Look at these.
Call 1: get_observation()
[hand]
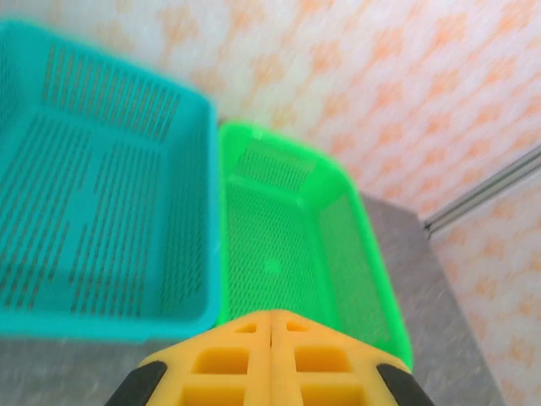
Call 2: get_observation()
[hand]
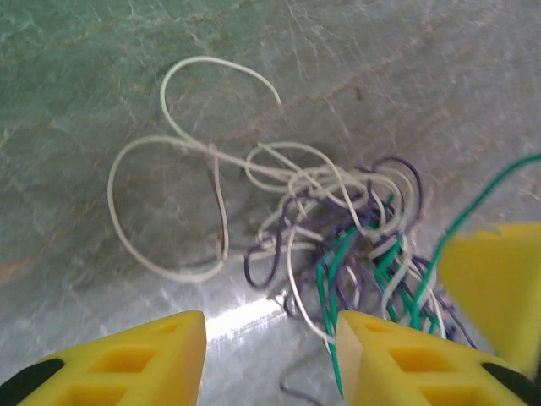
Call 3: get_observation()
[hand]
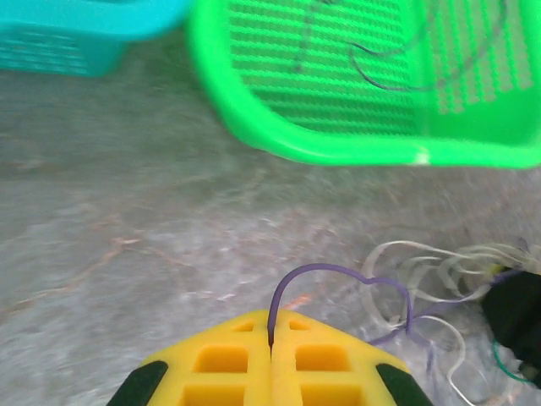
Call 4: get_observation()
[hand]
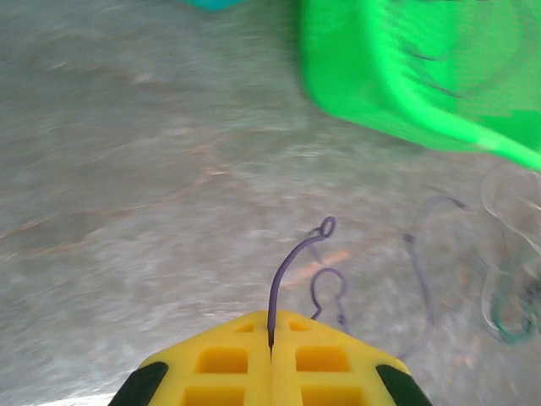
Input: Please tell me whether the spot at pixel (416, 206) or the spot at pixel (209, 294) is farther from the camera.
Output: The spot at pixel (416, 206) is the more distant one.
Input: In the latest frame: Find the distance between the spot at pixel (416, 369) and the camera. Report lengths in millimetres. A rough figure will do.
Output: Roughly 315 mm from the viewpoint.
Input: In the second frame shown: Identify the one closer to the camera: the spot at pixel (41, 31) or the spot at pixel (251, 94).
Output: Going with the spot at pixel (41, 31).
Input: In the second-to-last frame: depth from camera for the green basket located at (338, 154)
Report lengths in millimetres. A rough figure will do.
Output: 152 mm.
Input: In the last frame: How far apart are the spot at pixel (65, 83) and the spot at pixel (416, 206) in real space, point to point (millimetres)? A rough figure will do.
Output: Estimated: 306 mm.
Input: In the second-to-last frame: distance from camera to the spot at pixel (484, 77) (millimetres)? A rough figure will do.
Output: Estimated at 266 mm.
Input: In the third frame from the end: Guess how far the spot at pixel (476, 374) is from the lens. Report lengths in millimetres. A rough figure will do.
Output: 60 mm, roughly.
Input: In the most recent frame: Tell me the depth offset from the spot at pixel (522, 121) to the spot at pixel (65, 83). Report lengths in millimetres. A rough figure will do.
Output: Just about -133 mm.
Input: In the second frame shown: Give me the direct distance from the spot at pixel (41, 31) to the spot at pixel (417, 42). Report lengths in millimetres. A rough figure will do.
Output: 197 mm
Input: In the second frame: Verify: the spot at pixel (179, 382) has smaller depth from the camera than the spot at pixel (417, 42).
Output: Yes.
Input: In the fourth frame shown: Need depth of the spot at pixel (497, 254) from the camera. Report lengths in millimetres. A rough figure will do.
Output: About 415 mm.
